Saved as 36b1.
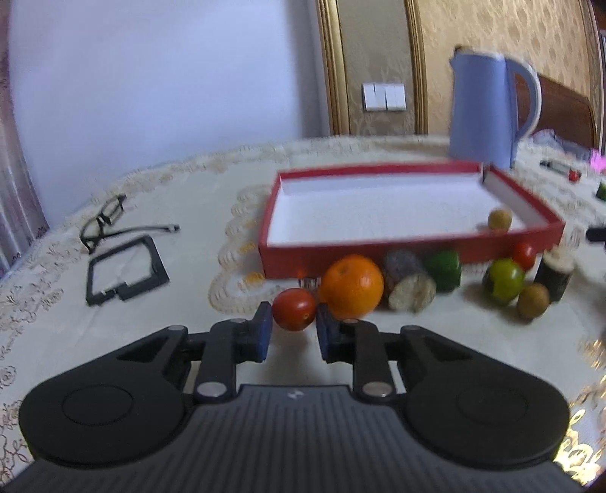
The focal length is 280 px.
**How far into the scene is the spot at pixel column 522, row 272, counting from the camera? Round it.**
Somewhere near 16 cm.

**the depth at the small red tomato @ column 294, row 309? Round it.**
Around 15 cm.

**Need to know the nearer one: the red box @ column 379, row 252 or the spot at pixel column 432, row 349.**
Going with the spot at pixel column 432, row 349.

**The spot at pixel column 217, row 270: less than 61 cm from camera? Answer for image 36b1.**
Yes

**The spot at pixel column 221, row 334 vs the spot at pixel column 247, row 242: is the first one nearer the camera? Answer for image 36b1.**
Yes

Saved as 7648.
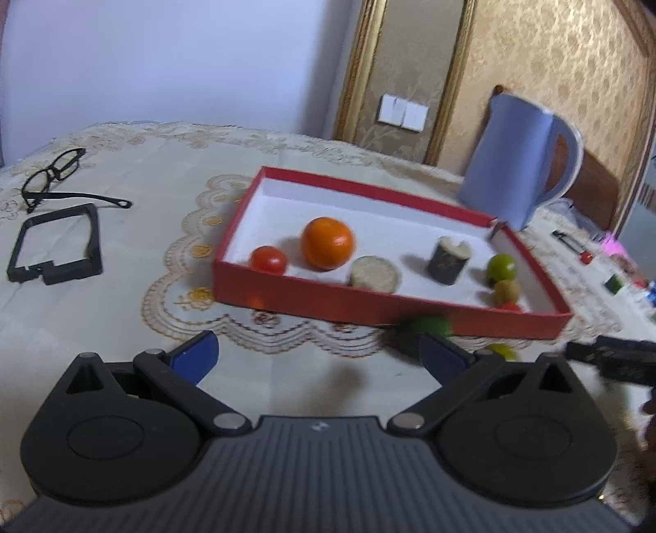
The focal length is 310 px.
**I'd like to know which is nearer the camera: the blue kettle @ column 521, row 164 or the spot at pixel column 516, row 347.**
Should be the spot at pixel column 516, row 347.

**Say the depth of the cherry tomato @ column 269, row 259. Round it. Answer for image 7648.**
Approximately 21 cm.

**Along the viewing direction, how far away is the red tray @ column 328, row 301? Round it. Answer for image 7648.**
It's about 19 cm away.

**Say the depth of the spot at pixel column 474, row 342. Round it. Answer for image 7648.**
The camera is 21 cm from the spot at pixel column 474, row 342.

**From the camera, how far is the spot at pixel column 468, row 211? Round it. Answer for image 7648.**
36 cm or so.

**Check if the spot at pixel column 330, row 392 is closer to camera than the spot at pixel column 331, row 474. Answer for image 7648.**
No

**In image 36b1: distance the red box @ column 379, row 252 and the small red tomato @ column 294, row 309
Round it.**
About 9 cm apart.

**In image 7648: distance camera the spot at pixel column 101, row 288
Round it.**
Roughly 17 cm from the viewpoint.

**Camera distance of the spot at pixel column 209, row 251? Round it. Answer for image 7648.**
Roughly 24 cm from the viewpoint.

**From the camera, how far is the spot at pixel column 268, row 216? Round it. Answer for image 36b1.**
Close to 27 cm.

